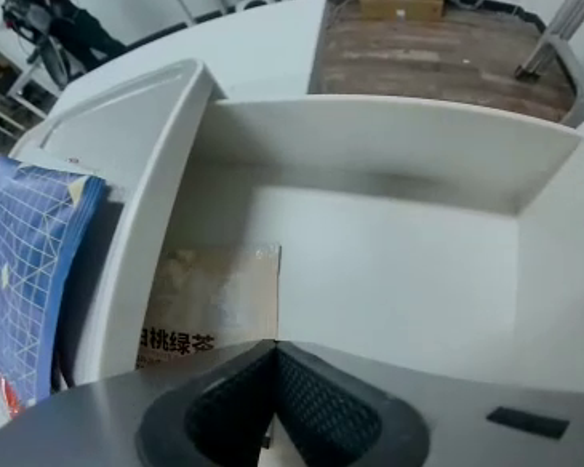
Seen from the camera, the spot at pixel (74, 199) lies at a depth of 6.2 centimetres.
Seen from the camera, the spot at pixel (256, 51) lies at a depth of 20.8 centimetres.
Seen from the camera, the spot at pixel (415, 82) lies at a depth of 105.4 centimetres.
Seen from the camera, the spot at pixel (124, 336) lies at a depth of 6.1 centimetres.
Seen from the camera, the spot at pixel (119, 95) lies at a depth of 9.9 centimetres.
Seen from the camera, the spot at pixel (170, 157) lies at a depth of 7.5 centimetres.
